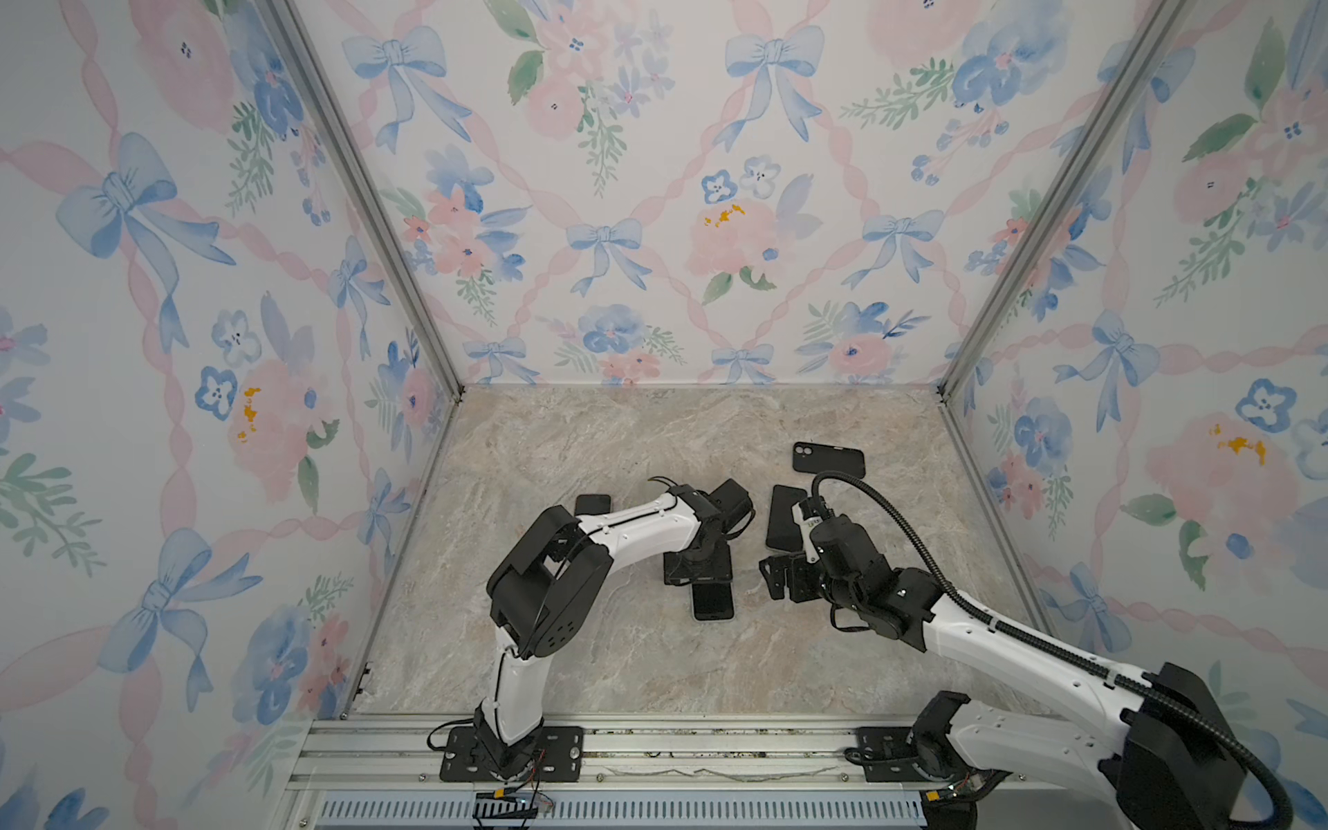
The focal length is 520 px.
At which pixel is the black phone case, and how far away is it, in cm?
(849, 462), 110.3 cm
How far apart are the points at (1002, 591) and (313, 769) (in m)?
1.14
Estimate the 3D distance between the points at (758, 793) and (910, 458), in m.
0.72
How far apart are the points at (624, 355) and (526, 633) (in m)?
0.80
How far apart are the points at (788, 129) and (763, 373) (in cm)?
53.3
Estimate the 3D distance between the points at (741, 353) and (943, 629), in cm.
77.9
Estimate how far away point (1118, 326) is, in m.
0.80
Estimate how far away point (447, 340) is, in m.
1.16
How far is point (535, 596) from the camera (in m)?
0.52
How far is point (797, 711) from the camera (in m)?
0.80
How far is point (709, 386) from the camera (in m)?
1.26
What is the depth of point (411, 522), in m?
1.06
